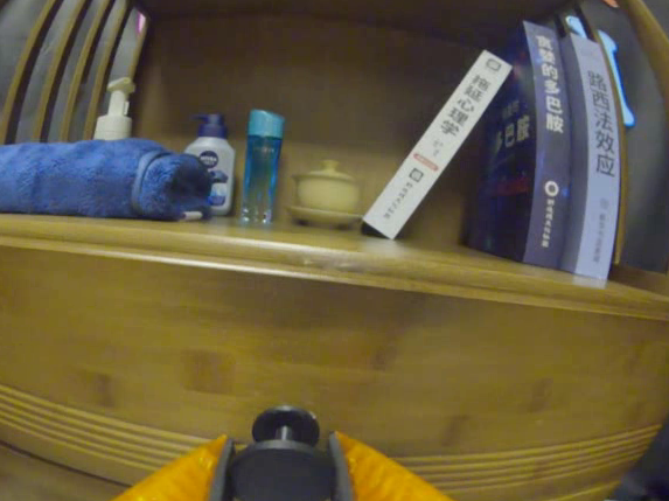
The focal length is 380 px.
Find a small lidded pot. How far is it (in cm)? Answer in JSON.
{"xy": [328, 193], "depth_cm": 38.1}
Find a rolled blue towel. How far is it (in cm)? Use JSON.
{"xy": [88, 178], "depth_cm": 20.4}
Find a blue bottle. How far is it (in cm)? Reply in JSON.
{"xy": [262, 166], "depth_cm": 40.4}
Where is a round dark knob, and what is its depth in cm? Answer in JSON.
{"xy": [281, 467], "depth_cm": 11.6}
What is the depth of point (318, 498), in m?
0.115
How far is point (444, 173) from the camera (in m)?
0.458
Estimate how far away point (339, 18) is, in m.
0.414
